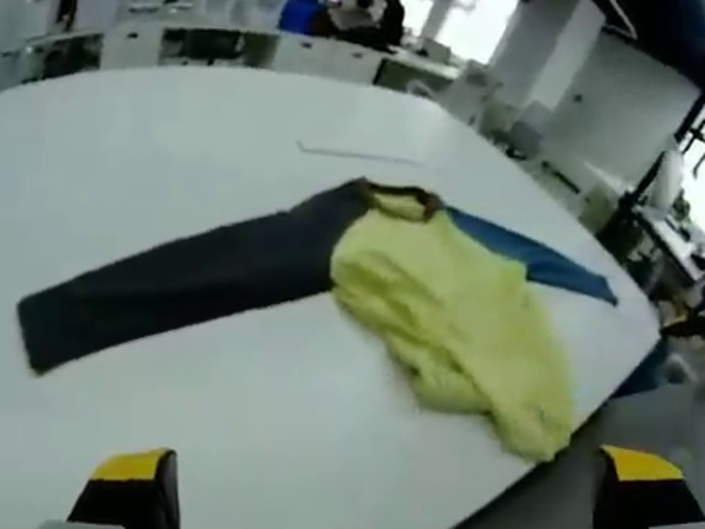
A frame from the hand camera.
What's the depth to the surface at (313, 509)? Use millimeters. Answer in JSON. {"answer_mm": 201}
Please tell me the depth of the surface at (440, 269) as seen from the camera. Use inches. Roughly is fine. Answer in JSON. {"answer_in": 18}
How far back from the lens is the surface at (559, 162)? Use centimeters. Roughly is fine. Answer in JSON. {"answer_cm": 427}
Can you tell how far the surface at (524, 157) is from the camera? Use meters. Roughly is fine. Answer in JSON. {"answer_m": 3.40}
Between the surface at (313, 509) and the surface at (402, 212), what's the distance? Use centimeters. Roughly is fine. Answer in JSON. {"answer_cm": 41}
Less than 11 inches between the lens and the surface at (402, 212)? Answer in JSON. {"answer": false}
